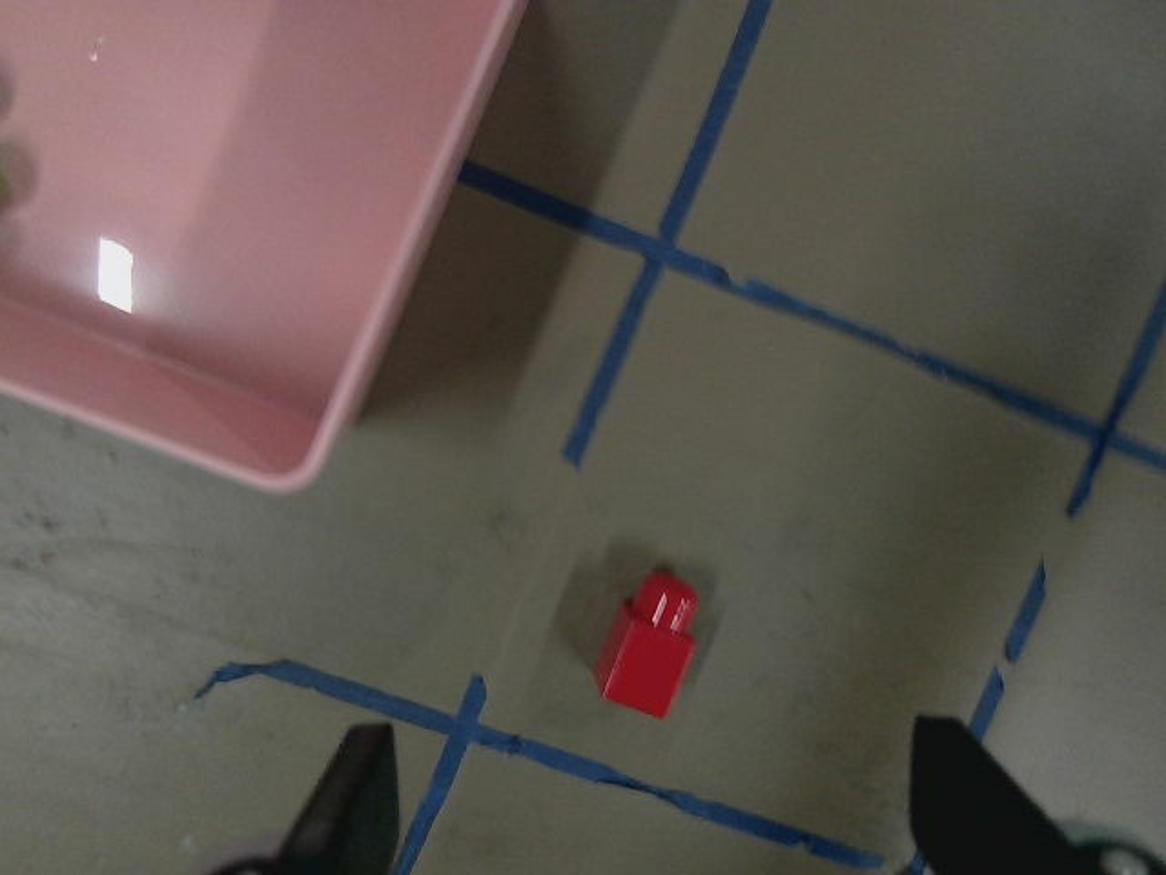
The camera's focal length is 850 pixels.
width of the small red plastic brick @ 649,648 in inches? -> That'd be about 1.4 in.
What is the longest dimension of the small red plastic brick @ 649,648 in inches? -> Somewhere around 2.3 in.
